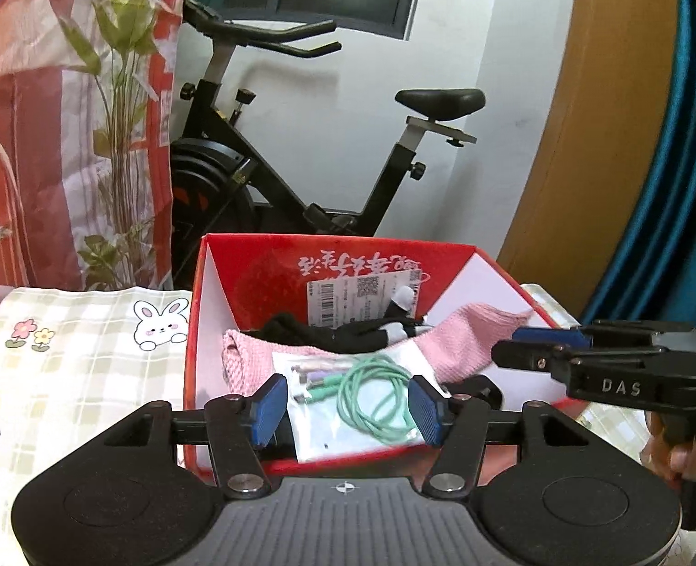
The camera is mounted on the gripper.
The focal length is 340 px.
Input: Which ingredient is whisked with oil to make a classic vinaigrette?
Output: Vinegar
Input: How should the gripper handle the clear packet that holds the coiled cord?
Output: Grasp the packet gently by an edge and lift it slowly so that it does not tear or snag.
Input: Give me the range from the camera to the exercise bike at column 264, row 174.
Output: 94.0 cm
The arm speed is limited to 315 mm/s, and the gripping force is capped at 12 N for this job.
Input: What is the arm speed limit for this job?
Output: 315 mm/s
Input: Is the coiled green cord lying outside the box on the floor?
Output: No, it is not.
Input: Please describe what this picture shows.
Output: A gripper reaches toward an open red box containing pink and black fabric and a packet with a green cord, with an exercise bike standing in the background.
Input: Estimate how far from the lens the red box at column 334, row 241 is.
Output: 33.3 cm
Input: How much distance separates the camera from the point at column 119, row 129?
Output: 53.2 cm
